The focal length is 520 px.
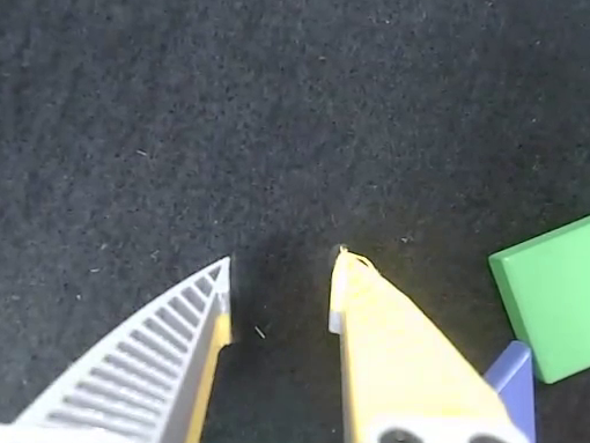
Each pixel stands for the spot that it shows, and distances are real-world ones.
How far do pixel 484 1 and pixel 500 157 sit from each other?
0.04 meters

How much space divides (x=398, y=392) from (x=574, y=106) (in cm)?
10.1

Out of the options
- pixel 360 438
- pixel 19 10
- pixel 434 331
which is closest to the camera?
pixel 360 438

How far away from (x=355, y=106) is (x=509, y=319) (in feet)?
0.23

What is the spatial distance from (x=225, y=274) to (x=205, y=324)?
0.02 meters

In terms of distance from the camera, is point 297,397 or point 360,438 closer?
point 360,438

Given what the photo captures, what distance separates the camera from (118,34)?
12.9 cm

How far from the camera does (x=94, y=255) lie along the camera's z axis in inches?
5.13

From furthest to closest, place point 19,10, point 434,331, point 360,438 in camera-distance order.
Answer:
point 19,10, point 434,331, point 360,438

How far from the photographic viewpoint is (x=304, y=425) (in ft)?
0.46

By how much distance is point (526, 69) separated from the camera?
14.3 cm

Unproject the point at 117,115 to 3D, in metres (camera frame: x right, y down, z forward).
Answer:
(-0.045, -0.027, 0.130)

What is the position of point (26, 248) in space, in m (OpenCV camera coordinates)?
(-0.067, 0.007, 0.128)

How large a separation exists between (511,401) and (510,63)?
87 mm

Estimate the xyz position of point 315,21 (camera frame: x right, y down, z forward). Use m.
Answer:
(0.005, -0.052, 0.135)

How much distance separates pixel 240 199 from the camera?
134 millimetres

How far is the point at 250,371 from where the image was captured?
0.14 meters

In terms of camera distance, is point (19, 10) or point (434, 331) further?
point (19, 10)

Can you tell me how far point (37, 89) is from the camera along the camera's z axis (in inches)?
5.00

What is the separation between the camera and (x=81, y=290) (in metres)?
0.13

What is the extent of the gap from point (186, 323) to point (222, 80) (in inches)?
2.50

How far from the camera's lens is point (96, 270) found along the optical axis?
0.13 metres

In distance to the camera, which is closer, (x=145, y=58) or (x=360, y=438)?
(x=360, y=438)
